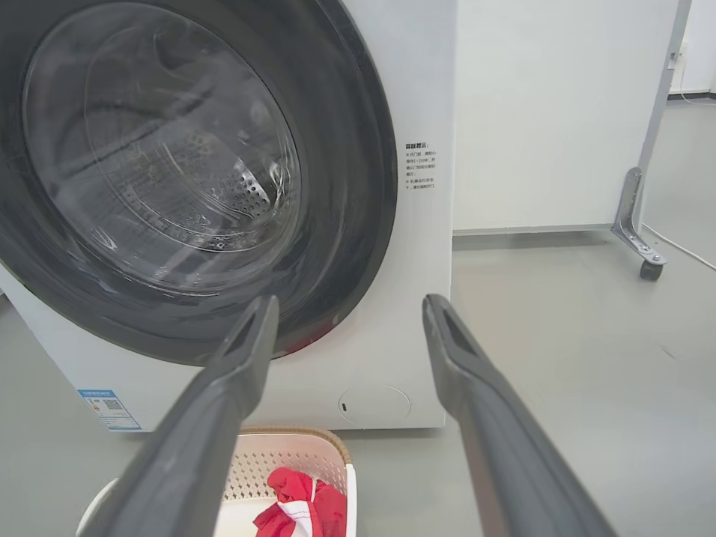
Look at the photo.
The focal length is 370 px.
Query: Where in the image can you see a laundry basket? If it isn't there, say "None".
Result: (280, 451)
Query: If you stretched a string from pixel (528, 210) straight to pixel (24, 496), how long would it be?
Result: The distance is about 130.0 cm.
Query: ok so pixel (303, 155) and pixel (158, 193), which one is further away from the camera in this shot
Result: It would be pixel (158, 193).
